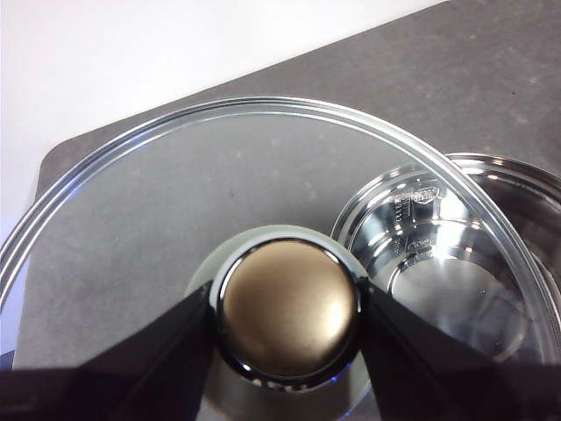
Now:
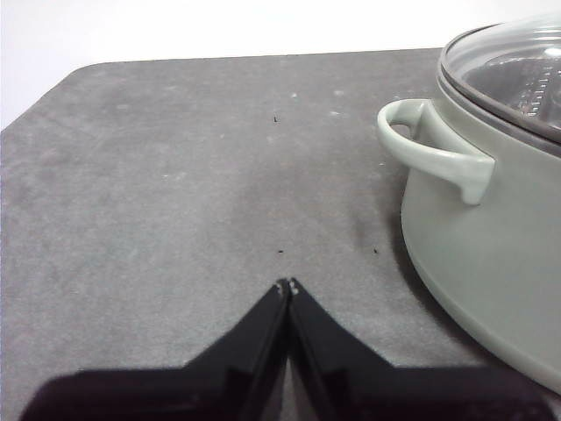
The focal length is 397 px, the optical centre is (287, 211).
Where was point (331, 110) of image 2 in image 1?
[273, 171]
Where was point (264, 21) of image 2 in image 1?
[190, 67]
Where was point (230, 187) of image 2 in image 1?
hidden
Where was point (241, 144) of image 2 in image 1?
[213, 235]
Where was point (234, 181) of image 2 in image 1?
hidden
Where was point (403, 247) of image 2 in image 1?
hidden
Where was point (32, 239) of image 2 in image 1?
hidden
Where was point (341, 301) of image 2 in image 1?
hidden
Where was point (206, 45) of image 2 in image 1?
[146, 101]
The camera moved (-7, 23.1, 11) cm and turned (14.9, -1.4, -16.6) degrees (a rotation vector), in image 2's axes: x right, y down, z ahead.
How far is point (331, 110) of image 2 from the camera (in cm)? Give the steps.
Match in image 1: (273, 171)
Lens distortion: small
Corrected for the turn = (273, 171) rotated by (-14.9, 1.4, 16.6) degrees = (280, 273)
Parallax in y = 273 - 110 = 163 px
Pixels from centre = 273 - 211 = 62 px
Depth = (focal length * move down - pixels from centre * move ahead) / parallax = (397 * 23.1 - 62 * 11) / 163 = (9170.7 - 682) / 163 = 8488.7 / 163 = 52.1 cm
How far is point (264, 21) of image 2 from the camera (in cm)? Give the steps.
Match in image 1: (190, 67)
Lens distortion: small
Corrected for the turn = (190, 67) rotated by (-14.9, 1.4, 16.6) degrees = (234, 157)
Parallax in y = 157 - 21 = 136 px
Pixels from centre = 157 - 211 = -54 px
Depth = (focal length * move down - pixels from centre * move ahead) / parallax = (397 * 23.1 - (-54) * 11) / 136 = (9170.7 - (-594)) / 136 = 9764.7 / 136 = 71.8 cm
